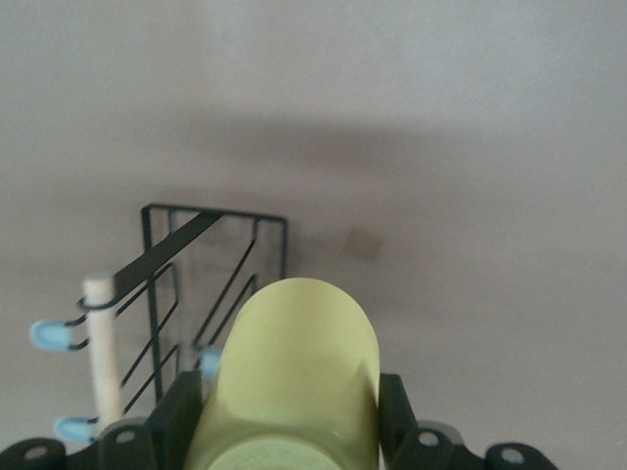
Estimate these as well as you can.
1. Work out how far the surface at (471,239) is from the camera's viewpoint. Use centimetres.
Estimated at 36.4cm.
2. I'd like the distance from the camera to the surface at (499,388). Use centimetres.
Around 40.3cm.
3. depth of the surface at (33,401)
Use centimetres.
Estimated at 50.7cm.
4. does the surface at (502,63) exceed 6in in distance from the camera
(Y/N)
Y
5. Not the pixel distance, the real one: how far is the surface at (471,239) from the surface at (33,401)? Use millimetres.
Somewhere around 508mm.
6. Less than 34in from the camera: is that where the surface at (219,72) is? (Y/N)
Y
